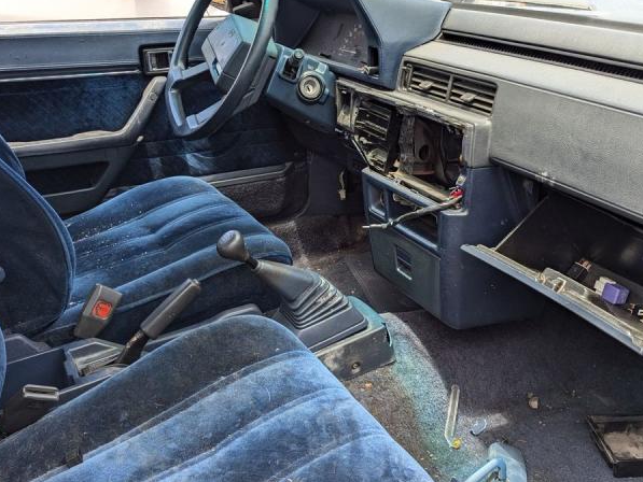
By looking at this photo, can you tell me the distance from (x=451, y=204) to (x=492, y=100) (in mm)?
247

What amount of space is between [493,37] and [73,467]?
1.23 metres

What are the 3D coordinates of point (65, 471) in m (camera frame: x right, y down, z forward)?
(-0.35, 0.32, 1.04)

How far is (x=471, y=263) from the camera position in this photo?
172 centimetres

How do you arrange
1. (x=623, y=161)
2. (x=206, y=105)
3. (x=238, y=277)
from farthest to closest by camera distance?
(x=206, y=105) > (x=238, y=277) > (x=623, y=161)

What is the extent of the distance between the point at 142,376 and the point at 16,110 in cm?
144

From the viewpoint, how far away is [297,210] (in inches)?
105

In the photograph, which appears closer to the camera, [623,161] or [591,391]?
[623,161]

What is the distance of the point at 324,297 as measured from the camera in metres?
1.76

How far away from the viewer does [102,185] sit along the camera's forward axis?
7.99ft

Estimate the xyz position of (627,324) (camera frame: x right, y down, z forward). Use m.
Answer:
(0.58, 0.16, 1.40)

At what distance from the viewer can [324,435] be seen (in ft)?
3.42

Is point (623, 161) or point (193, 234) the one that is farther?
point (193, 234)

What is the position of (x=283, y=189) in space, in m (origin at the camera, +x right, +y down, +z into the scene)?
(-0.13, -0.18, 2.61)

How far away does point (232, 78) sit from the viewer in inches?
71.8

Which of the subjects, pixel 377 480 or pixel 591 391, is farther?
pixel 591 391

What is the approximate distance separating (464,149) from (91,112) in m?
1.33

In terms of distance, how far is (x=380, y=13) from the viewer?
5.93 ft

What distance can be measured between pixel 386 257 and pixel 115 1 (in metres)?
1.38

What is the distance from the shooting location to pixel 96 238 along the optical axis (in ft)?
5.97

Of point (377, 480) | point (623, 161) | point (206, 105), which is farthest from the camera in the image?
point (206, 105)

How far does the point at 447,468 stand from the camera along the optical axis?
170cm

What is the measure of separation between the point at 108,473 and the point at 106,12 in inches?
77.0
